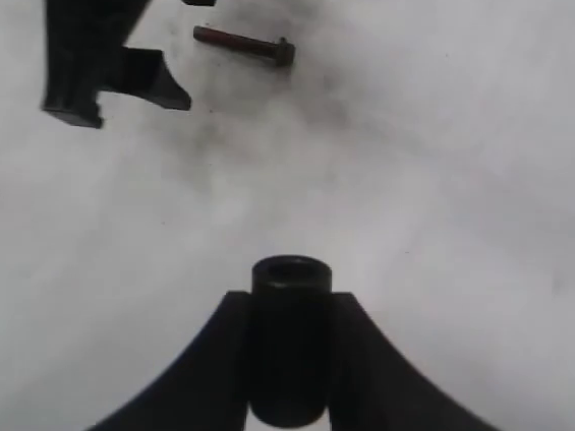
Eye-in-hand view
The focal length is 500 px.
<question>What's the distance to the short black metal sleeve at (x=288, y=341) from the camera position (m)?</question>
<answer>Approx. 0.105 meters</answer>
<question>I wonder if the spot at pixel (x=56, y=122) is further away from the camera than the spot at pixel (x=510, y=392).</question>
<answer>Yes</answer>
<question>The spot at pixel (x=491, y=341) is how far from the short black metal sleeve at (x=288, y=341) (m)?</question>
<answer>Approx. 0.240 meters</answer>
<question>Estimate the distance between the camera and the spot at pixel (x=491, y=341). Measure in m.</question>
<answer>Approx. 0.305 meters</answer>
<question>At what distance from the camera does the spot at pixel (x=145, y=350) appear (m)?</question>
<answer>Approx. 0.315 meters</answer>
